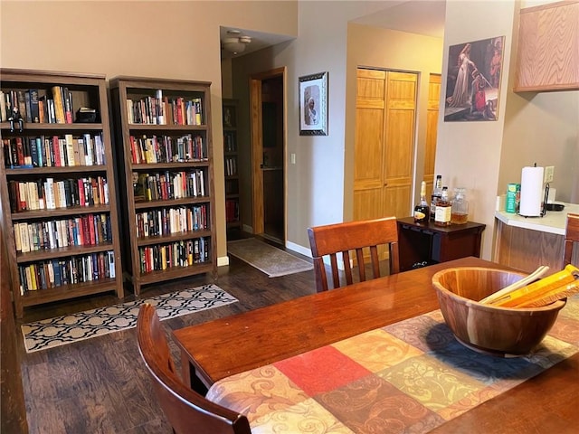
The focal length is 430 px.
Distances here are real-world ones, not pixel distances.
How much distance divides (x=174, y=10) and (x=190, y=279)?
239 cm

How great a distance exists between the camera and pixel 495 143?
266 centimetres

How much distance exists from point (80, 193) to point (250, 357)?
2.76 meters

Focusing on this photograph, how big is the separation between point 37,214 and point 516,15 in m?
3.40

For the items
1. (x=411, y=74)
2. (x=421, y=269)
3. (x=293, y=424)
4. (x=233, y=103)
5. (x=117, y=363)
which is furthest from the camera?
(x=233, y=103)

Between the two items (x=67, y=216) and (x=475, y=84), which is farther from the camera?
(x=67, y=216)

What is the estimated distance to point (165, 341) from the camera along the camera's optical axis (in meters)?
0.90

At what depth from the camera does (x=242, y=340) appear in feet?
3.69

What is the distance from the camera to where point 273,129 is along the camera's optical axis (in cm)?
574

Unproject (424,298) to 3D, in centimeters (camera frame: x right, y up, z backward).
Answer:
(44, -27, -139)

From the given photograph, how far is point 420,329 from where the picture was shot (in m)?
1.17

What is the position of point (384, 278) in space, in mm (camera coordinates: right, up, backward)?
(350, -230, -1578)

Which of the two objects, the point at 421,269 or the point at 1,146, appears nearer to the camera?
the point at 421,269

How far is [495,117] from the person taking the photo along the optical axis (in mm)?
2631

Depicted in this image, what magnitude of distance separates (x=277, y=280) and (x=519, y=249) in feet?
6.69

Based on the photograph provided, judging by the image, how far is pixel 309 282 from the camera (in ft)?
12.7

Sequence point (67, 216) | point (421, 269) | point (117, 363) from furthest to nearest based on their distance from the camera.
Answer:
point (67, 216) → point (117, 363) → point (421, 269)

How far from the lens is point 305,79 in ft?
14.4

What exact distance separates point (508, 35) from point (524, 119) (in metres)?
0.53

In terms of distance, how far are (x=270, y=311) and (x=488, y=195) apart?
2.01 meters

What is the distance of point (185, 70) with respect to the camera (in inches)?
151

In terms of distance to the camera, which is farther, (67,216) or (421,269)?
(67,216)

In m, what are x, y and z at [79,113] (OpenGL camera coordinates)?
(-1.57, 0.77, -3.18)
